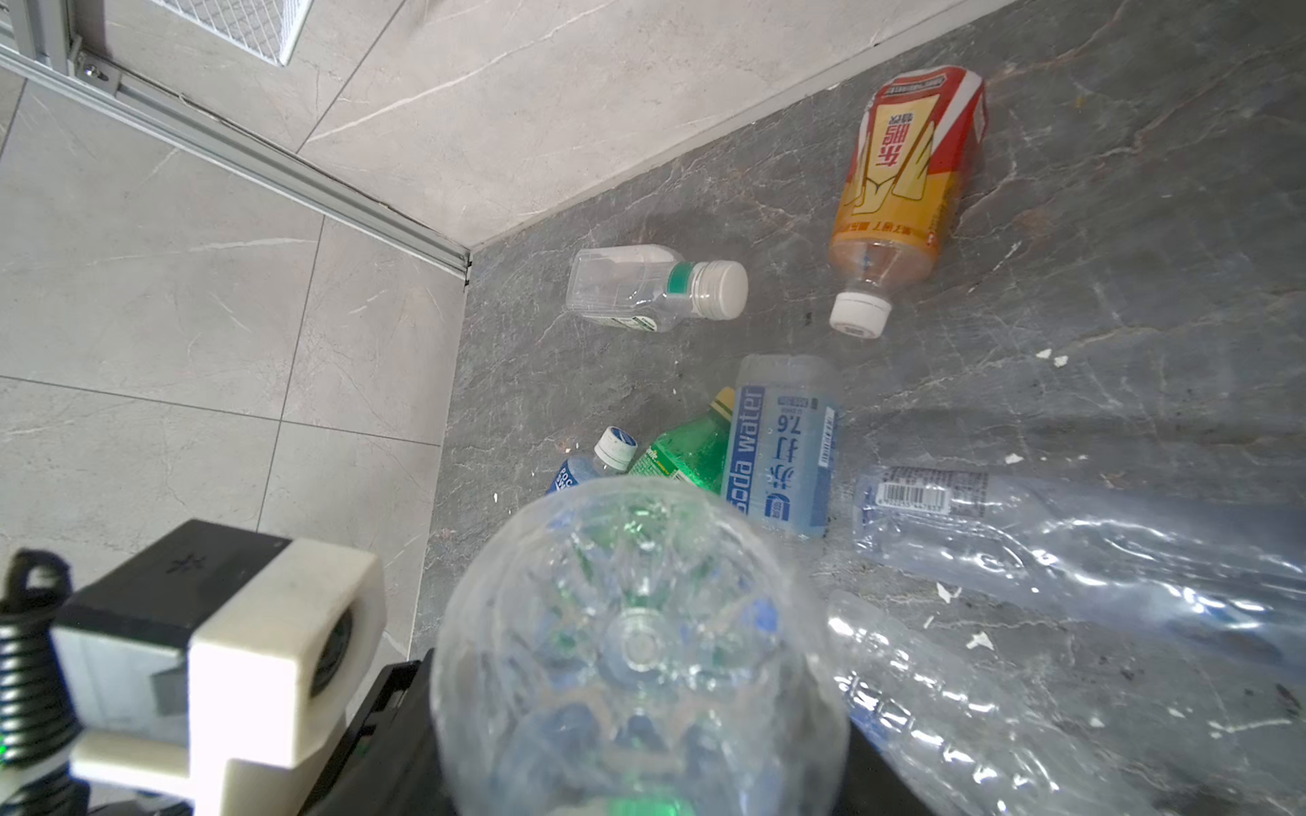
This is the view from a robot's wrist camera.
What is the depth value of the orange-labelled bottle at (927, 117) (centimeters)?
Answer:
Around 24.3 centimeters
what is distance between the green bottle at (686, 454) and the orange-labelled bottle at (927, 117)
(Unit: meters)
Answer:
Around 0.224 meters
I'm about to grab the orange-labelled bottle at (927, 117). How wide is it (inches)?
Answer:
Around 2.3 inches
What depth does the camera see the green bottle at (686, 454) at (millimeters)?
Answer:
Around 316 millimeters
